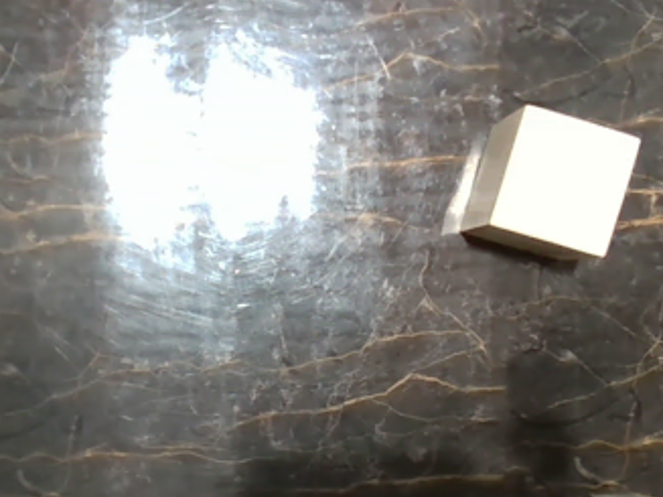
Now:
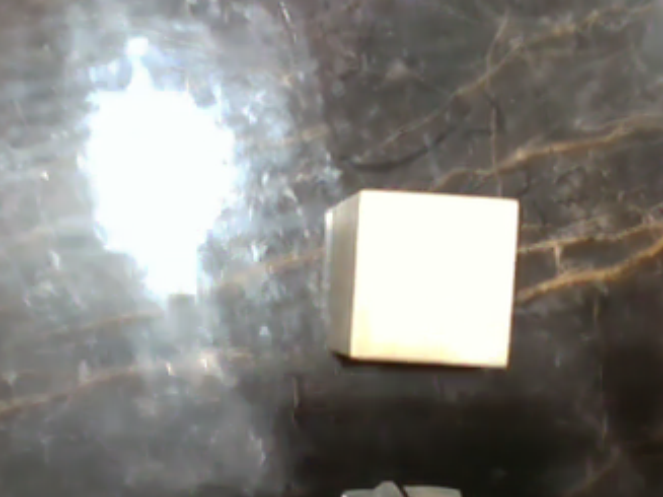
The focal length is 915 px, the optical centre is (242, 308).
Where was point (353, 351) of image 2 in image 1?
[491, 222]
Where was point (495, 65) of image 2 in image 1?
[637, 48]
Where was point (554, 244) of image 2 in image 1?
[652, 193]
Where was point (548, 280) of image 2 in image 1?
[641, 219]
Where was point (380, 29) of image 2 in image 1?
[556, 1]
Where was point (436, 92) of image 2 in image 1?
[589, 57]
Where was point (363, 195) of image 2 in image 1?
[527, 108]
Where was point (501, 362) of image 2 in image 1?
[599, 252]
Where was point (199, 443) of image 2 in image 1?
[347, 281]
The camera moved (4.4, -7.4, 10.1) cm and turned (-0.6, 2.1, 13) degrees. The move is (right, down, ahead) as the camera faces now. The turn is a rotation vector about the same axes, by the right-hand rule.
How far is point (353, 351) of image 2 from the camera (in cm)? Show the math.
Match in image 1: (491, 222)
Lens distortion: small
With the camera's turn undone = (491, 222) rotated by (0.6, -2.1, -13) degrees = (429, 164)
Shift in y = 164 − 351 = -187 px
Pixels from centre = 164 − 308 = -144 px
Depth = (focal length × move down − pixels from centre × move ahead) / shift = (915 × (-7.4) − (-144) × 10.1) / (-187) = (-6771 − (-1454.4)) / (-187) = -5316.6 / (-187) = 28.4 cm
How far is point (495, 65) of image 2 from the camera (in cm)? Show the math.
Match in image 1: (637, 48)
Lens distortion: small
With the camera's turn undone = (637, 48) rotated by (0.6, -2.1, -13) degrees = (531, -36)
Shift in y = -36 − 65 = -101 px
Pixels from centre = -36 − 308 = -344 px
Depth = (focal length × move down − pixels from centre × move ahead) / shift = (915 × (-7.4) − (-344) × 10.1) / (-101) = (-6771 − (-3474.4)) / (-101) = -3296.6 / (-101) = 32.6 cm
